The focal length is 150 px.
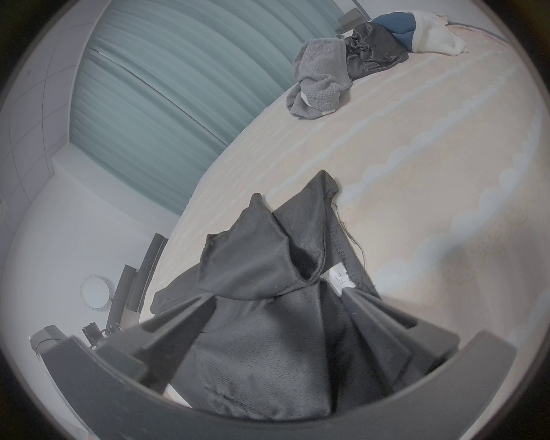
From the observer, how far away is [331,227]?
4.41 inches

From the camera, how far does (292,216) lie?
0.464 feet

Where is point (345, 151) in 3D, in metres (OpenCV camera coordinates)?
(0.079, -0.076, 0.148)

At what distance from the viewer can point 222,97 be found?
1033 millimetres

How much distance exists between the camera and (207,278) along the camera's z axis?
0.636ft

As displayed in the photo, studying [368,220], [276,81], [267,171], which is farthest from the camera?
[276,81]

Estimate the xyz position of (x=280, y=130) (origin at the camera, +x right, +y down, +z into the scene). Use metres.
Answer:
(0.014, -0.233, 0.352)

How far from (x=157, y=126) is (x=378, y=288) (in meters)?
1.97

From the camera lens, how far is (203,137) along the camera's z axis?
1.32m

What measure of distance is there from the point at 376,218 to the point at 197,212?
0.58m

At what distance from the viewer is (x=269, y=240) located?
0.15 metres

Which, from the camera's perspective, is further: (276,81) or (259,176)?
(276,81)

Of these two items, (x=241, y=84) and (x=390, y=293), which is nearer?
(x=390, y=293)

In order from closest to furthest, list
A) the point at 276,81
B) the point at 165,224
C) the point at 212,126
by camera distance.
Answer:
the point at 276,81 → the point at 212,126 → the point at 165,224

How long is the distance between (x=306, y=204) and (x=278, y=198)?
64 mm

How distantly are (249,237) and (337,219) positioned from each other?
10.5 cm

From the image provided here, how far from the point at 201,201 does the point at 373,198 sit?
2.073ft

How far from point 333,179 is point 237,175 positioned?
1.028ft

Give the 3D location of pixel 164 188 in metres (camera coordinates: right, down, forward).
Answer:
(-1.582, -0.452, 1.821)

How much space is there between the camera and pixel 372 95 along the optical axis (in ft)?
0.53

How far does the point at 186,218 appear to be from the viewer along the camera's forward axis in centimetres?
67.7

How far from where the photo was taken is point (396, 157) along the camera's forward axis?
0.10 meters

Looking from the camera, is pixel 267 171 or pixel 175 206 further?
pixel 175 206
